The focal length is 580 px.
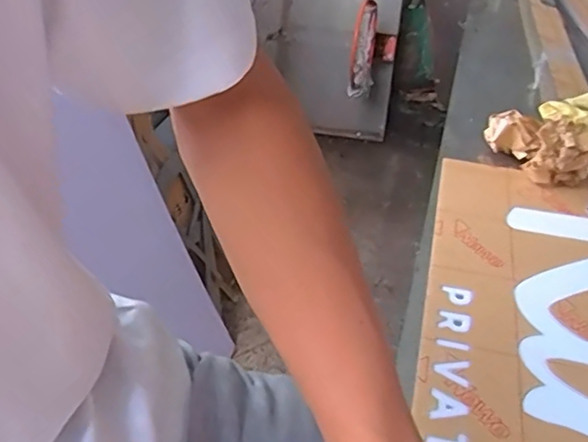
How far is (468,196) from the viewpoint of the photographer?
2.281 ft

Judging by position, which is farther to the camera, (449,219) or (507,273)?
(449,219)

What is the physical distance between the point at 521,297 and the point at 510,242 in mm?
89

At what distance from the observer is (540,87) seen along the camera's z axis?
3.073ft

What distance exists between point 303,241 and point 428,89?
90.79 inches

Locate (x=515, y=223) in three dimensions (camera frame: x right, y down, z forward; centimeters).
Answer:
(25.3, 0.2, 65.2)

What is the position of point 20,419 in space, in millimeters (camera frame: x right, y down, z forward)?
(-113, 83, 248)

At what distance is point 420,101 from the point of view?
2482 mm

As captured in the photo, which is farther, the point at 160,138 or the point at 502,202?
the point at 160,138

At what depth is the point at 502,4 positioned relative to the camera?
147.0 centimetres

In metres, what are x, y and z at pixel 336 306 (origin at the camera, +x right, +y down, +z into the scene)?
(0.021, 0.042, 0.288)

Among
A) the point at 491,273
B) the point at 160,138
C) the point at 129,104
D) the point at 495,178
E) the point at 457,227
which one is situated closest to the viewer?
the point at 129,104

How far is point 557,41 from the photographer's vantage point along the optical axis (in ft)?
3.302

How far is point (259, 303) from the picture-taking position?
0.304 metres

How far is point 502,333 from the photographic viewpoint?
51.0 centimetres

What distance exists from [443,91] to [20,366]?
7.736 ft

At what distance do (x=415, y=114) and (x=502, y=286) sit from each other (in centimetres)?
195.0

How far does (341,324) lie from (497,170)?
0.528 metres

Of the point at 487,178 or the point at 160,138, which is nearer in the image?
the point at 487,178

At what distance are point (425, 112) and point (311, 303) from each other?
2.257 metres

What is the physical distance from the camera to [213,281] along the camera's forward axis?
159.1cm

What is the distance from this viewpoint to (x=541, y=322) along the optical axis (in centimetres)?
52.2

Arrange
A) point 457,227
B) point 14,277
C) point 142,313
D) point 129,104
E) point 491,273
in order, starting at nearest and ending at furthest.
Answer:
point 14,277, point 129,104, point 142,313, point 491,273, point 457,227
